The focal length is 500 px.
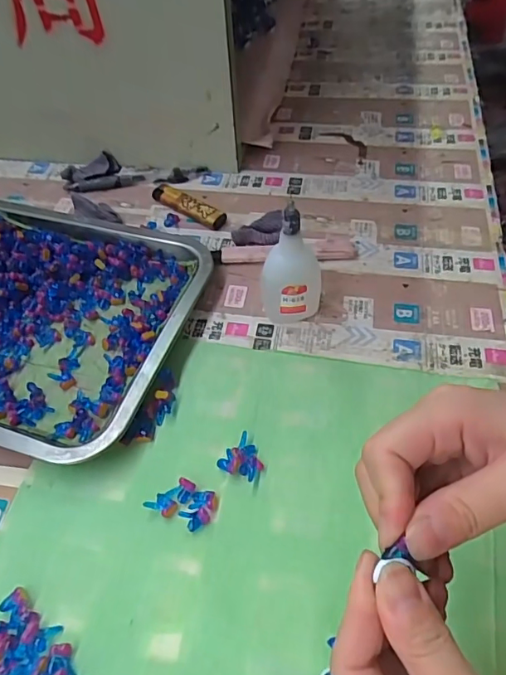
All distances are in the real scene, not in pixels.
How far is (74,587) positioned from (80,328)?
0.615ft

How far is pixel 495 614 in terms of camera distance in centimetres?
25.8

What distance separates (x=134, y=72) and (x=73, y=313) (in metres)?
0.23

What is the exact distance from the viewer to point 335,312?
0.39 metres

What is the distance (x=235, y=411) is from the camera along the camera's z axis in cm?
34.2

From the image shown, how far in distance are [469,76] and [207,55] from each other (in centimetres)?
36.7

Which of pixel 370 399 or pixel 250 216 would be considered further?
pixel 250 216

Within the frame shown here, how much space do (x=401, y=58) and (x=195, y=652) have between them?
69.2 cm

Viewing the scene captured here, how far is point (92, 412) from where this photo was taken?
34.3cm

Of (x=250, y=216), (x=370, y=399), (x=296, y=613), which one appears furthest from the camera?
(x=250, y=216)

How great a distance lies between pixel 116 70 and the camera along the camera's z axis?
45.3cm

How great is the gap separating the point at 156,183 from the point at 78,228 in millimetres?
103

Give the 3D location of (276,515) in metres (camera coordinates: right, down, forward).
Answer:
(0.014, 0.105, 0.296)

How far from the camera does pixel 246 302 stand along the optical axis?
407 millimetres

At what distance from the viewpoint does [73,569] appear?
0.28 metres

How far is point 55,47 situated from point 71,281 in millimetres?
221

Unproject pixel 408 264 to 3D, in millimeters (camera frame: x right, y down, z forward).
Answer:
(131, -61, 424)

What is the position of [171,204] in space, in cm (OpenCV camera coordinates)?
(-7.8, -12.8, 48.2)

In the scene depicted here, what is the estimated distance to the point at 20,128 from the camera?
535 millimetres

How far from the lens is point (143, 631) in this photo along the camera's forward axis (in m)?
0.26

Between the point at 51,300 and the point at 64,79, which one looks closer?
the point at 51,300

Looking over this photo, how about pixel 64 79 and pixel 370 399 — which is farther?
pixel 64 79

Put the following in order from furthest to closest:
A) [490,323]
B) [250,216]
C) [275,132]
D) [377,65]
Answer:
[377,65], [275,132], [250,216], [490,323]
